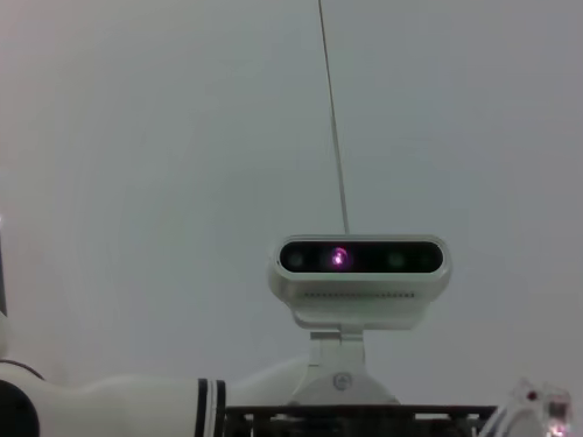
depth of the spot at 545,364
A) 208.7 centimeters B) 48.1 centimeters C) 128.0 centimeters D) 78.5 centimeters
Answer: D
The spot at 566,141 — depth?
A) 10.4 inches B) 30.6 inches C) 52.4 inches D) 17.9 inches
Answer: B
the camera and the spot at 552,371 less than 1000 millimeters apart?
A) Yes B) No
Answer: A
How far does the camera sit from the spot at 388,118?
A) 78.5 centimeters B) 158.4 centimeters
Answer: A
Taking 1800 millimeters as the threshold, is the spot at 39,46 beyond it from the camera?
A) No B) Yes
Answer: A
